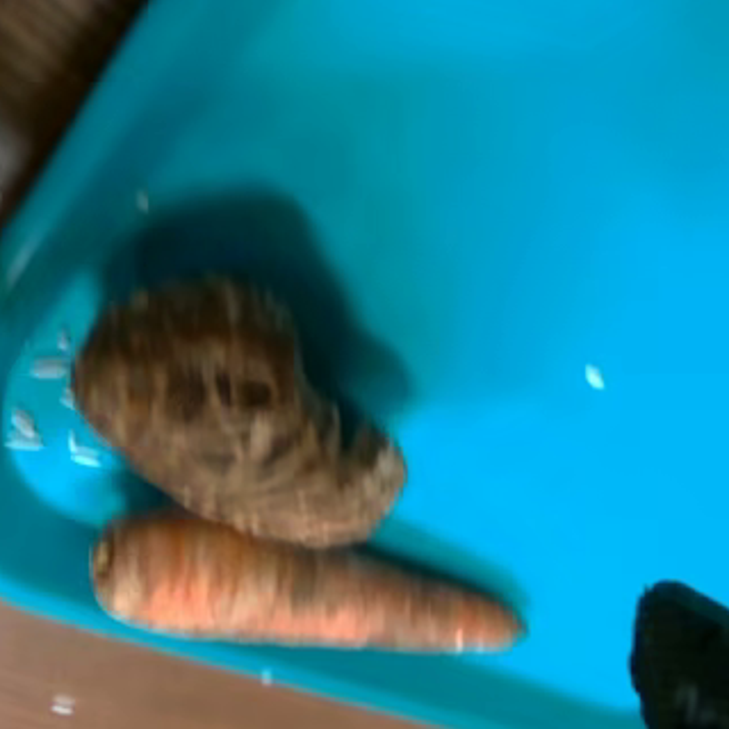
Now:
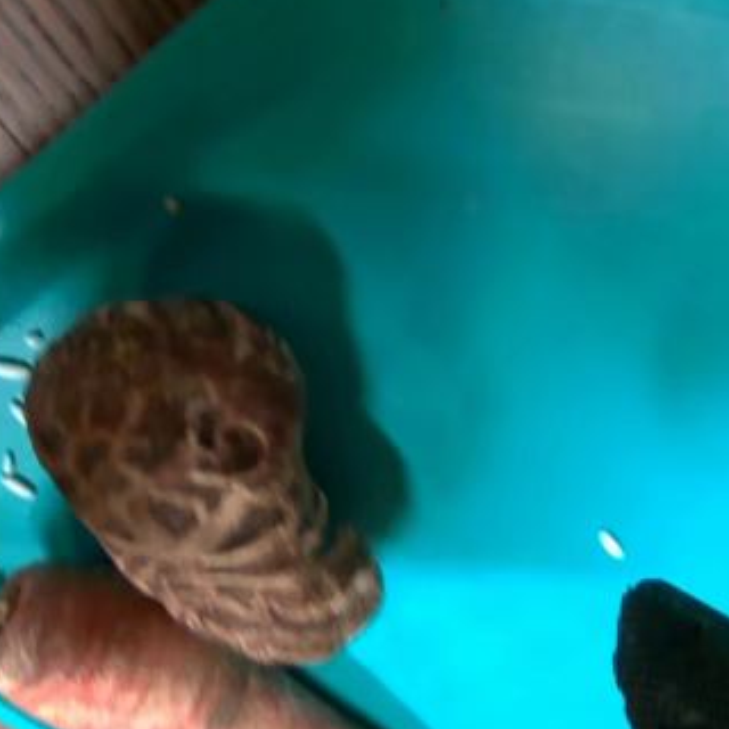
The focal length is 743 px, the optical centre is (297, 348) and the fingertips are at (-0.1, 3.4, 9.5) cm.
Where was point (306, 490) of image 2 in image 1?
[317, 406]
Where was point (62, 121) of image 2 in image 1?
[32, 160]
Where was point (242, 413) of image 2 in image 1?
[247, 367]
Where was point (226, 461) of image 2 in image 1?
[245, 407]
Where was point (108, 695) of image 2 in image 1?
[206, 603]
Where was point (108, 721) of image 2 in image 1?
[211, 620]
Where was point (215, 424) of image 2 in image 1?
[228, 382]
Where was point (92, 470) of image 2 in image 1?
[141, 440]
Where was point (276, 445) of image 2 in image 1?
[282, 384]
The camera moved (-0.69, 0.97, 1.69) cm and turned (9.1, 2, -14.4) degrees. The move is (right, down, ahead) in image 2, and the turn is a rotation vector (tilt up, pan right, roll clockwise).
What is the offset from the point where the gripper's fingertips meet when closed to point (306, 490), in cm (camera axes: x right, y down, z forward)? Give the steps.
In image 1: (317, 406)
Lens distortion: small
With the camera's turn undone = (317, 406) rotated by (-9.1, -2, 14.4) degrees = (261, 526)
Shift in x = 261 - 306 = -45 px
Pixels from centre = 261 - 297 = -36 px
Depth = (focal length * move right - pixels from centre * move ahead) / shift = (743 * (-0.69) - (-36) * 1.69) / (-45) = (-512.67 - (-60.84)) / (-45) = -451.83 / (-45) = 10.0 cm
Right of the camera = (x - centre x) * depth / focal length = (306 - 297) * 10.0 / 743 = 0.1 cm
Down from the camera = (y - centre y) * depth / focal length = (490 - 348) * 10.0 / 743 = 1.9 cm
Offset = (right, down, depth) - fingertips = (0.1, 1.9, 10.0) - (-0.1, 3.4, 9.5) = (0.2, -1.5, 0.5) cm
If I closed now, would that point be between the fingertips? maybe
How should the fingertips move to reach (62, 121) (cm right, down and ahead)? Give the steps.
In image 1: (32, 160)
Lens distortion: small
With the camera's turn undone = (32, 160) rotated by (-9.1, -2, 14.4) degrees = (52, 218)
Shift in y = 218 - 121 = 97 px
Pixels from centre = 218 - 348 = -130 px
Depth = (focal length * move down - pixels from centre * move ahead) / shift = (743 * 0.97 - (-130) * 1.69) / 97 = (720.71 - (-219.7)) / 97 = 940.41 / 97 = 9.7 cm
Right of the camera = (x - centre x) * depth / focal length = (62 - 297) * 9.7 / 743 = -3.1 cm
Down from the camera = (y - centre y) * depth / focal length = (121 - 348) * 9.7 / 743 = -3.0 cm
Offset = (right, down, depth) - fingertips = (-3.1, -3.0, 9.7) - (-0.1, 3.4, 9.5) = (-3.0, -6.4, 0.2) cm
If I closed now, would that point be between the fingertips? no
